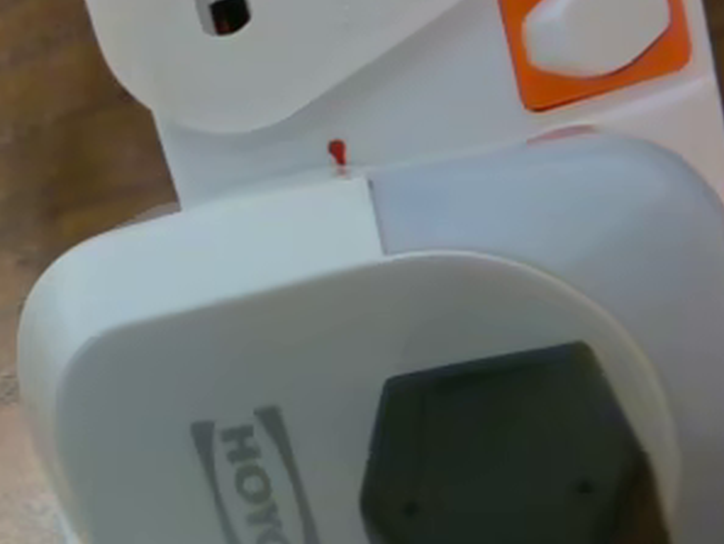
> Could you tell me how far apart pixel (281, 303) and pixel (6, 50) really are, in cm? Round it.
approx 8 cm
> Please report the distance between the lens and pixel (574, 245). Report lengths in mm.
68 mm from the camera.
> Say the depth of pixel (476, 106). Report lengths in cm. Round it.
Looks like 10 cm.
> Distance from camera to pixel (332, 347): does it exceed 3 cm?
Yes.
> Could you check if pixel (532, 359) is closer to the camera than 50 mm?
No.
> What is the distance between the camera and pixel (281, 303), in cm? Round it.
It's about 7 cm away.
